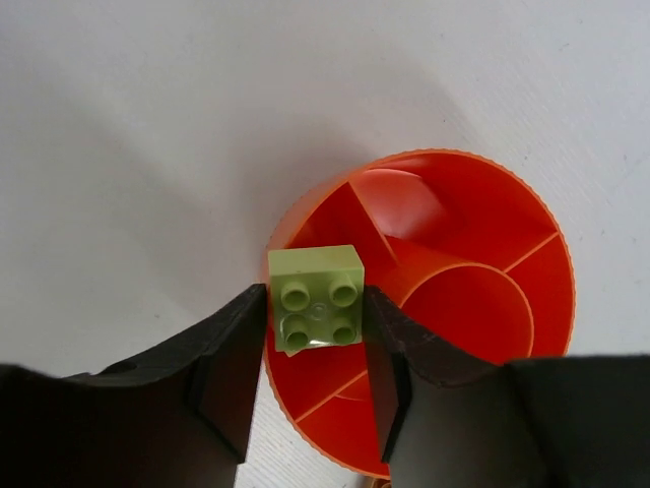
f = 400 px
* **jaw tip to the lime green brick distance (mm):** 15
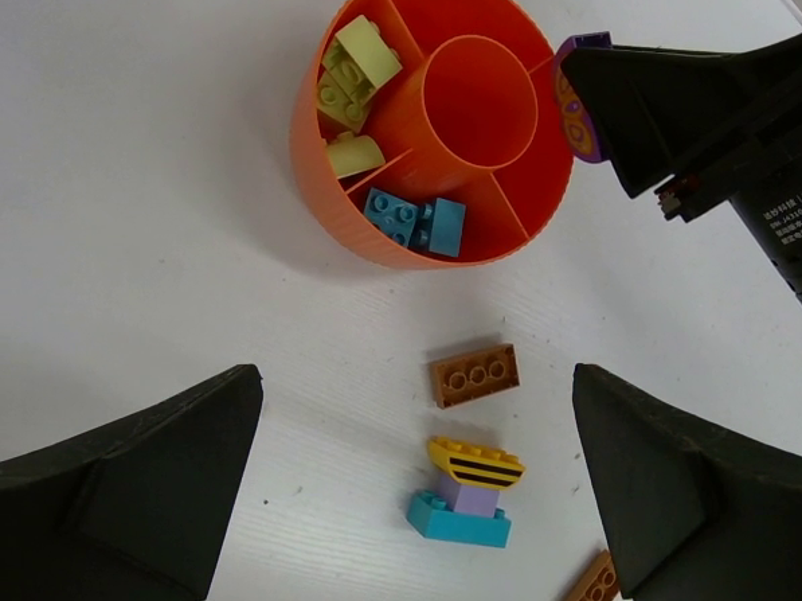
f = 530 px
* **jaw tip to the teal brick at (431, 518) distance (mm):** 215
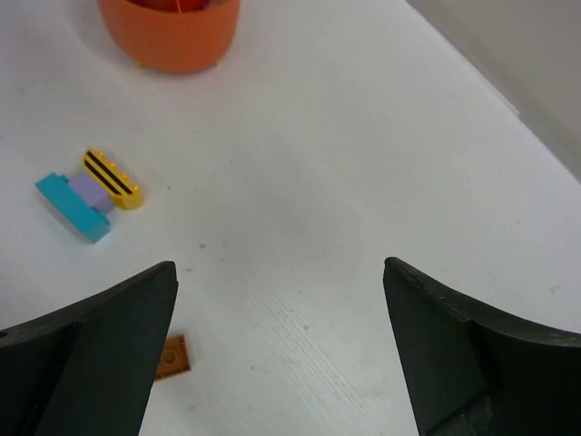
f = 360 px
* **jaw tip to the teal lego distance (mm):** 231
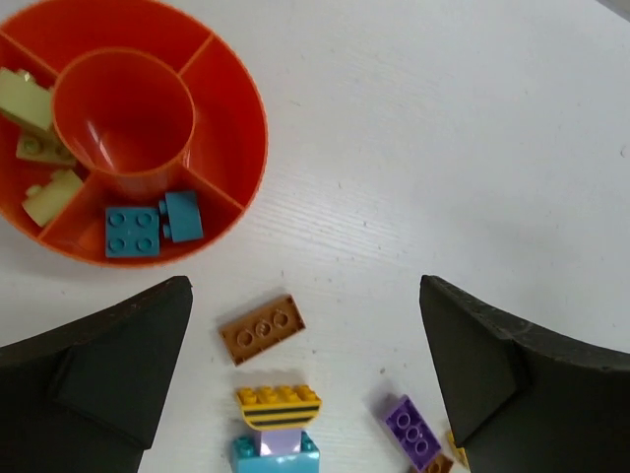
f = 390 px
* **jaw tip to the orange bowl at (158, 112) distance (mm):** 152
